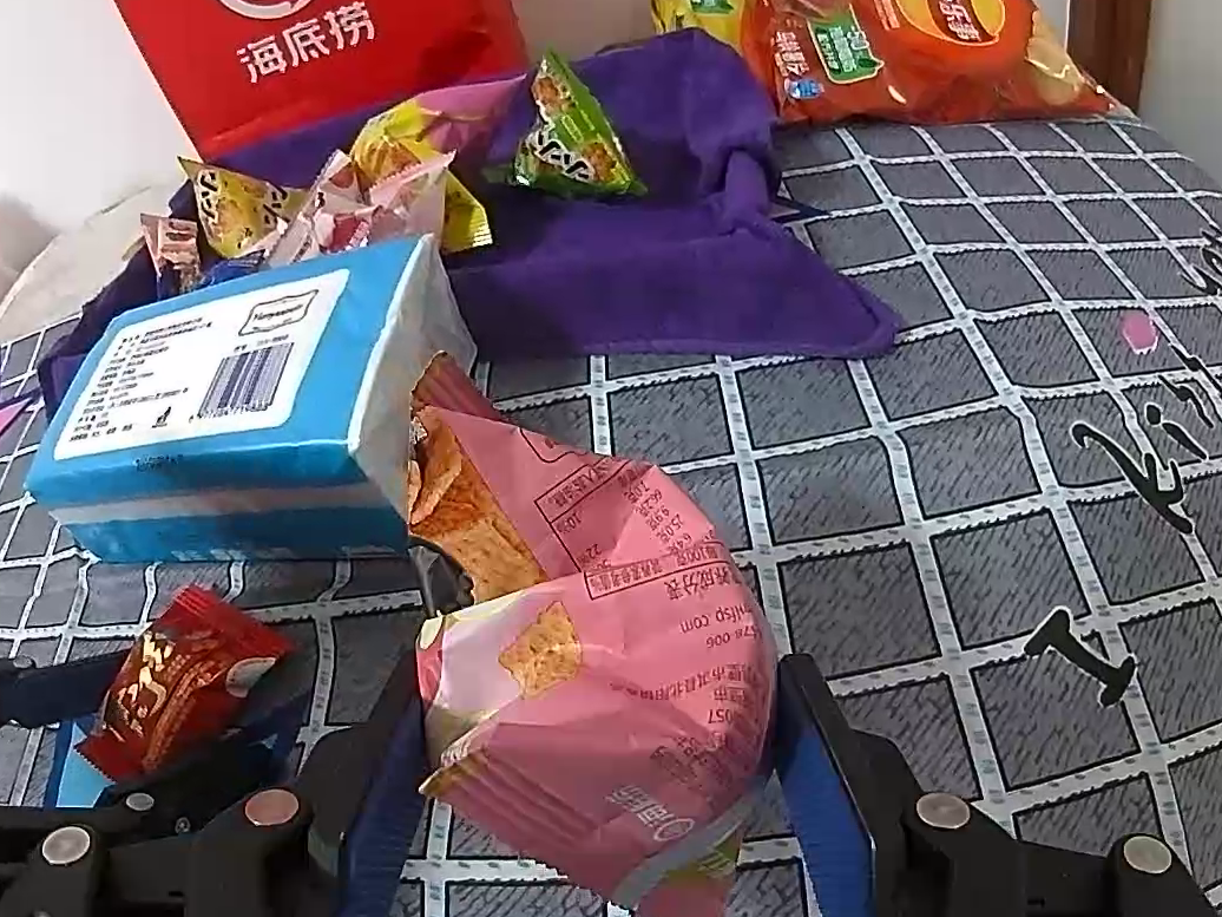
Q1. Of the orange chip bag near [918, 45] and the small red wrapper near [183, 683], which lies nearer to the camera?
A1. The small red wrapper.

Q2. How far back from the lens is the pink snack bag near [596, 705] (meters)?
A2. Around 0.089 m.

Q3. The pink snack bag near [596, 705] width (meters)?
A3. Around 0.051 m.

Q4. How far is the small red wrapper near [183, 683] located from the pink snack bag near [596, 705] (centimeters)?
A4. Around 15.2 cm.

